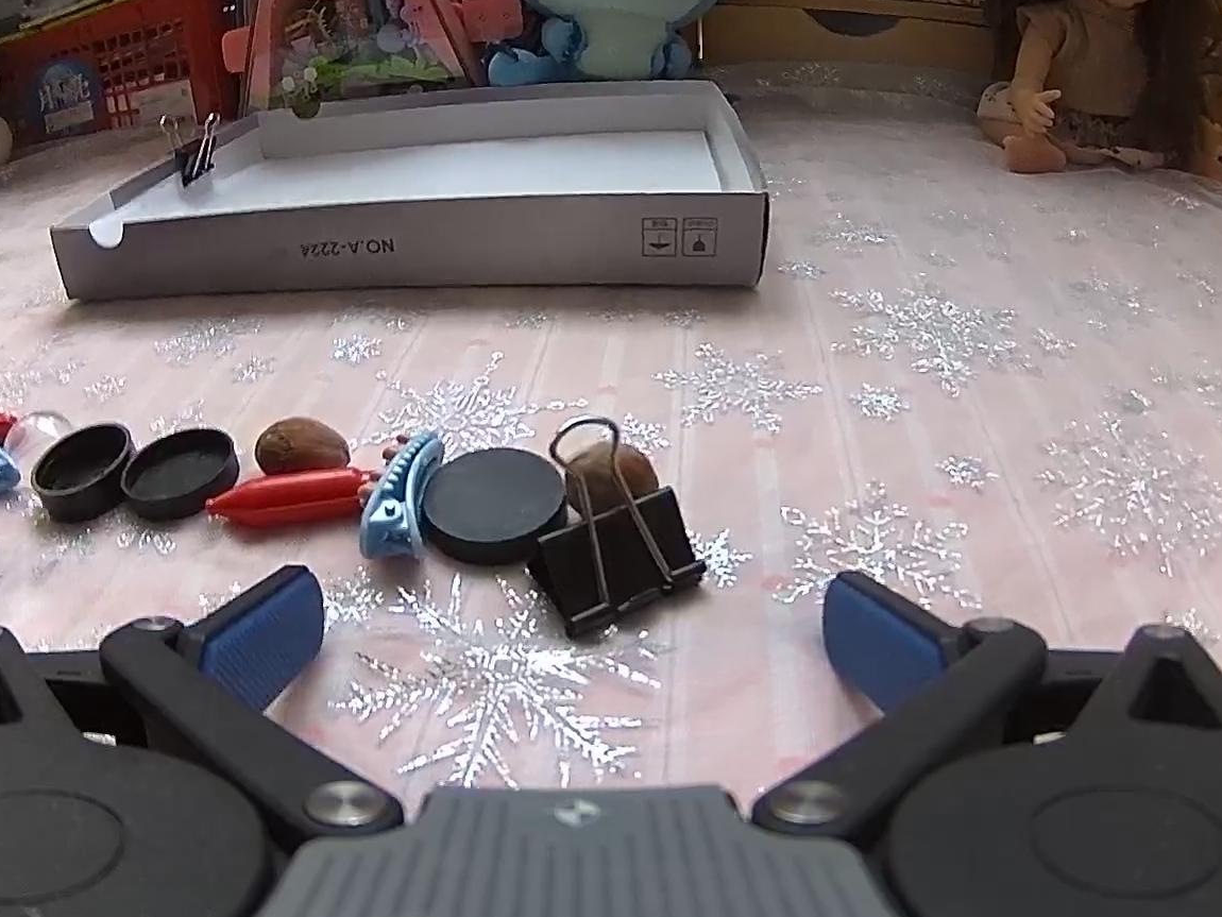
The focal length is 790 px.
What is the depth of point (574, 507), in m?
0.18
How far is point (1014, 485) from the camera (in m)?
0.18
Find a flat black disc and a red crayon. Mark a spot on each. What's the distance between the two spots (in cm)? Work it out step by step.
Flat black disc: at (495, 504), depth ≈ 17.8 cm
Red crayon: at (288, 498), depth ≈ 17.9 cm
Offset in the image plane ≈ 5.1 cm
Depth offset = 17.9 - 17.8 = 0.1 cm
Total distance = √(offset in the image plane² + depth offset²) = √(5.1² + 0.1²) = 5.1 cm
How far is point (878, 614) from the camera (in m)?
0.11
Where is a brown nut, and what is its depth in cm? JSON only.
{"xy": [614, 467], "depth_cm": 17.0}
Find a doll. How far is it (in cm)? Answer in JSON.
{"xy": [1096, 29], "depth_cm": 41.0}
